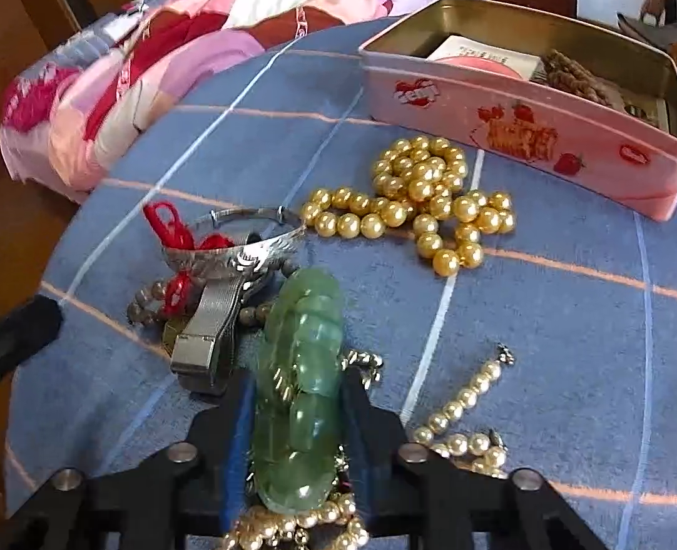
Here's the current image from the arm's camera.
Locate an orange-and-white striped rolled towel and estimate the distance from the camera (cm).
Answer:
no orange-and-white striped rolled towel visible
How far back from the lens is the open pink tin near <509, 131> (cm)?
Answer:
17.5
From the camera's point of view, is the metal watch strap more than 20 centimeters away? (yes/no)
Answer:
no
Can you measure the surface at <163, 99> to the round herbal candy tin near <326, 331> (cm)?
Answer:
not in frame
